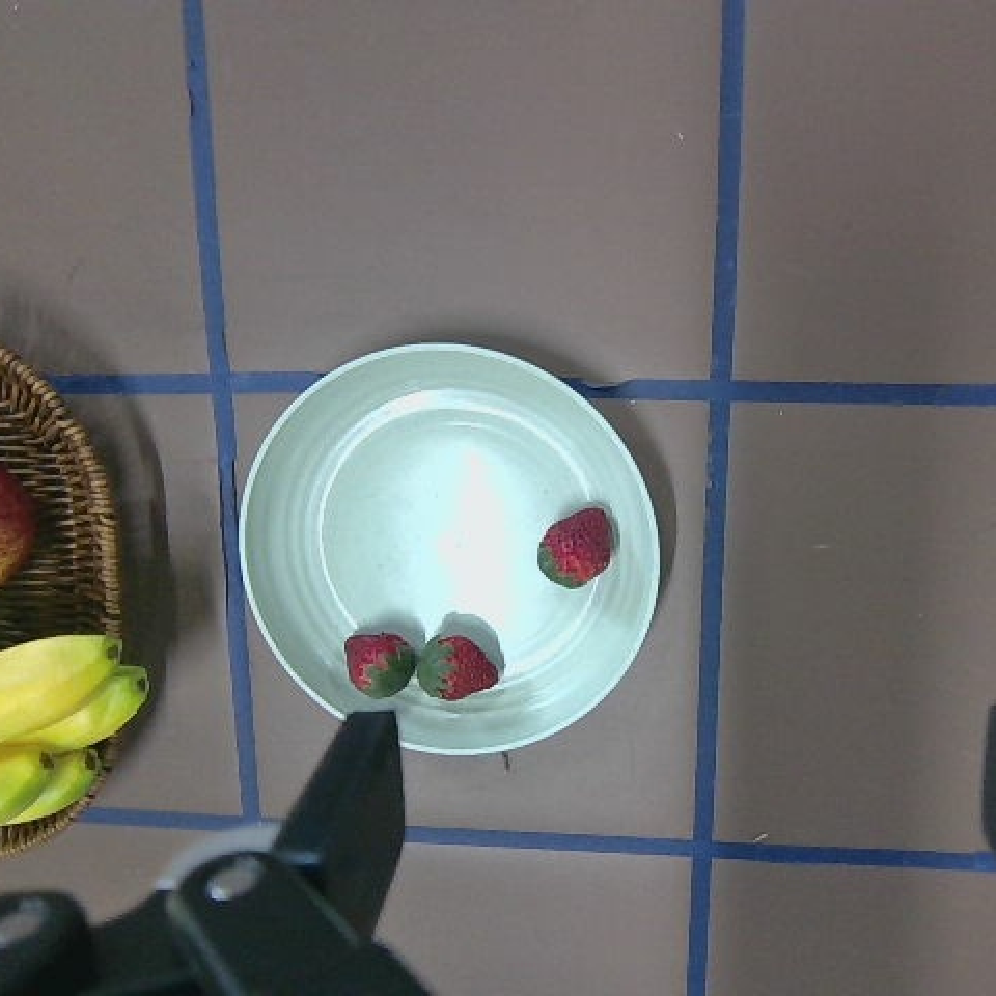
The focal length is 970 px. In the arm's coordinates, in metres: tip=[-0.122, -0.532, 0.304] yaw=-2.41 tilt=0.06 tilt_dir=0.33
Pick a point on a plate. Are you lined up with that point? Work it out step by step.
Plate: at (407, 486)
Going straight down, the gripper lands at: (694, 461)
Error right in the picture ≈ -0.135 m
Error up in the picture ≈ -0.012 m
Picture right, in the arm's axes = (cos(yaw), sin(yaw)) = (cos(-2.41), sin(-2.41)) = (-0.744, -0.668)
Picture up, in the arm's axes = (-sin(yaw), cos(yaw)) = (0.668, -0.744)
Move = error right · picture right + error up · picture up = -0.135 · (-0.744, -0.668) + (-0.012) · (0.668, -0.744) = (0.092, 0.099) m
Goal = tip + move = (-0.122, -0.532) + (0.092, 0.099) = (-0.030, -0.433) m
Distance to move = √(0.092² + 0.099²) = 0.135 m
Lined up (within 0.02 m)? 0.135 ≥ 0.02, so no
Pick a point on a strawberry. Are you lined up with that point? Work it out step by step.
Strawberry: at (573, 548)
Going straight down, the gripper lands at: (694, 461)
Error right in the picture ≈ -0.053 m
Error up in the picture ≈ -0.035 m
Picture right, in the arm's axes = (cos(yaw), sin(yaw)) = (cos(-2.41), sin(-2.41)) = (-0.744, -0.668)
Picture up, in the arm's axes = (-sin(yaw), cos(yaw)) = (0.668, -0.744)
Move = error right · picture right + error up · picture up = -0.053 · (-0.744, -0.668) + (-0.035) · (0.668, -0.744) = (0.016, 0.061) m
Goal = tip + move = (-0.122, -0.532) + (0.016, 0.061) = (-0.106, -0.471) m
Distance to move = √(0.016² + 0.061²) = 0.063 m
Lined up (within 0.02 m)? 0.063 ≥ 0.02, so no
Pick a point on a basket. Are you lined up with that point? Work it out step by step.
Basket: at (3, 413)
Going straight down, the gripper lands at: (694, 461)
Error right in the picture ≈ -0.333 m
Error up in the picture ≈ 0.025 m
Picture right, in the arm's axes = (cos(yaw), sin(yaw)) = (cos(-2.41), sin(-2.41)) = (-0.744, -0.668)
Picture up, in the arm's axes = (-sin(yaw), cos(yaw)) = (0.668, -0.744)
Move = error right · picture right + error up · picture up = -0.333 · (-0.744, -0.668) + 0.025 · (0.668, -0.744) = (0.264, 0.204) m
Goal = tip + move = (-0.122, -0.532) + (0.264, 0.204) = (0.142, -0.328) m
Distance to move = √(0.264² + 0.204²) = 0.334 m
Lined up (within 0.02 m)? 0.334 ≥ 0.02, so no
